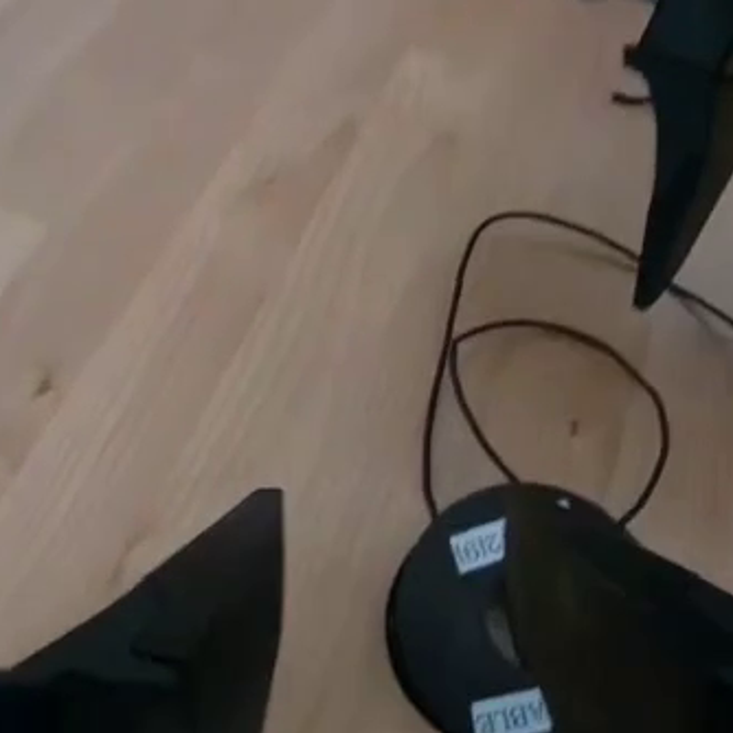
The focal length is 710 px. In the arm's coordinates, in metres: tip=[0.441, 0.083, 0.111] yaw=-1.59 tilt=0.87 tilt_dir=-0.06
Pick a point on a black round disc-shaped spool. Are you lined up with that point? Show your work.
Black round disc-shaped spool: pixel (470, 690)
Going straight down, the gripper lands at: (353, 656)
Gap right in the picture ≈ 0.026 m
Gap up in the picture ≈ -0.012 m
Picture right, in the arm's axes = (cos(yaw), sin(yaw)) = (cos(-1.59), sin(-1.59)) = (-0.019, -1.000)
Picture up, in the arm's axes = (-sin(yaw), cos(yaw)) = (1.000, -0.019)
Move = gap right · picture right + gap up · picture up = 0.026 · (-0.019, -1.000) + (-0.012) · (1.000, -0.019) = (-0.012, -0.026) m
New position = tip + move = (0.441, 0.083) + (-0.012, -0.026) = (0.429, 0.057) m
Distance to move = √((-0.012)² + (-0.026)²) = 0.029 m
Lined up (within 0.02 m)? 0.029 ≥ 0.02, so no
